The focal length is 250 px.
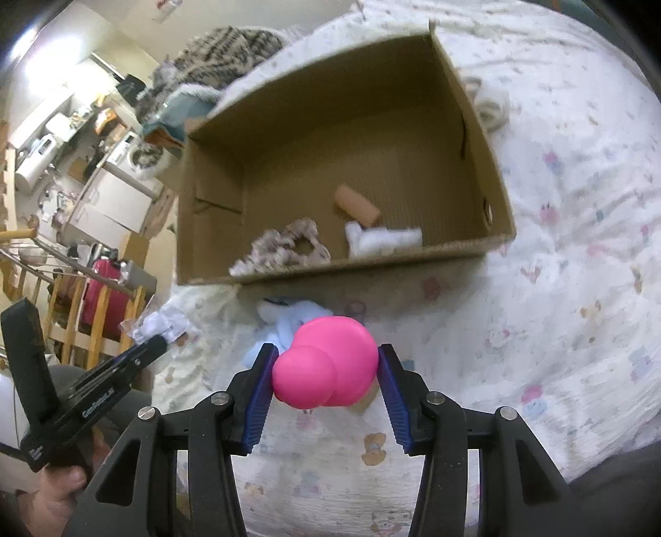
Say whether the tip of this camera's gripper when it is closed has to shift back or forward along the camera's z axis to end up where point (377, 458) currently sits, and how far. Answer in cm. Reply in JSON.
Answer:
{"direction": "forward", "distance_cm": 2.2}

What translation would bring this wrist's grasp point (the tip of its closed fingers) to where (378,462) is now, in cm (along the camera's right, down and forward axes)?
(3.5, 9.0, 2.0)

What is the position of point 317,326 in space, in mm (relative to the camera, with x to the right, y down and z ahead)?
(-5, 18, 116)

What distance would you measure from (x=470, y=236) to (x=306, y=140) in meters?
0.216

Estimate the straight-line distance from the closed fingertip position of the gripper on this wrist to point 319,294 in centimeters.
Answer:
11.9

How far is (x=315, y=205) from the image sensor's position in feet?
0.877

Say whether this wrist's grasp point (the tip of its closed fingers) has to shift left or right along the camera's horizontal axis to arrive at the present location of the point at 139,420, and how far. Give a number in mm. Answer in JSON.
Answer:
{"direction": "left", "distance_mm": 61}

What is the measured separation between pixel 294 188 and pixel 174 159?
66.9cm

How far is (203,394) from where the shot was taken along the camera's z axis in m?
0.272

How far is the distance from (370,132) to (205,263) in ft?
0.757

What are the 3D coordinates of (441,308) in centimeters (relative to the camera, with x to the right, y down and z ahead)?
(8.8, 1.7, 18.6)

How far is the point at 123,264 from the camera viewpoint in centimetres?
128.0

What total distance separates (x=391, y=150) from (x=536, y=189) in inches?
6.30

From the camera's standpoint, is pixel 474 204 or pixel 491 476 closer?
pixel 491 476

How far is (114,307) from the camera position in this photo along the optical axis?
118.2cm

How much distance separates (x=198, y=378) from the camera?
284mm

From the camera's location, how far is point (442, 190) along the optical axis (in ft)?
0.688

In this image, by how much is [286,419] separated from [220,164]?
0.304m

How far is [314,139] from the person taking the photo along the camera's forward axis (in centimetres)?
26.8

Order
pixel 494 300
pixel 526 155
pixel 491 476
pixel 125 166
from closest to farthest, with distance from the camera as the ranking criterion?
pixel 491 476 → pixel 494 300 → pixel 526 155 → pixel 125 166

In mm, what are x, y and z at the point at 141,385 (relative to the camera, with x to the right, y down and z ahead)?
(-1166, 618, 1186)

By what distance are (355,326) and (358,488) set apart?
0.422ft

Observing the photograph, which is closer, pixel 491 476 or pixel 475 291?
pixel 491 476

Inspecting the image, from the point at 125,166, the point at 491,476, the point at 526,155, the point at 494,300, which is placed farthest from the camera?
the point at 125,166

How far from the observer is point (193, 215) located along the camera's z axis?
0.794 ft

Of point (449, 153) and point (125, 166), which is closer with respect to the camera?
point (449, 153)

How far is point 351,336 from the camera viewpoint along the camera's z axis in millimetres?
109
